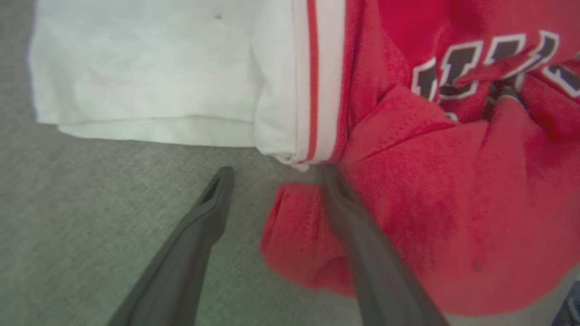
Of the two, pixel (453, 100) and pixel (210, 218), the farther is pixel (453, 100).
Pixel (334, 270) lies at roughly 89 mm from the camera.
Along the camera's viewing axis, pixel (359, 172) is 90 mm out.
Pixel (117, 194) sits 90 mm from the camera.
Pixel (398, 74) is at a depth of 89 mm.
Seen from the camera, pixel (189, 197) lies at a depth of 95 mm.
